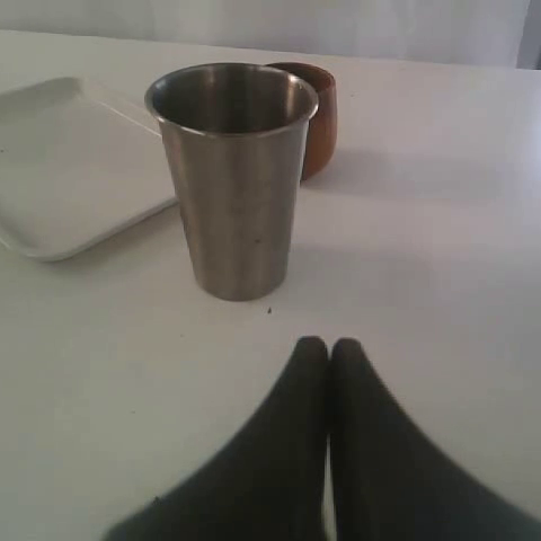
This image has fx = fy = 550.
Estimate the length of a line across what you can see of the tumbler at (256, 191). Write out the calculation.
Physical span ~ 13.6 cm
Edge pixels: (221, 64), (282, 281)
Apparent span = sqrt((282 - 221)**2 + (281 - 64)**2) = 225 px
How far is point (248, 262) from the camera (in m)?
0.32
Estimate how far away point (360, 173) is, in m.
0.48
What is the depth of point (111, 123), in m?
0.53
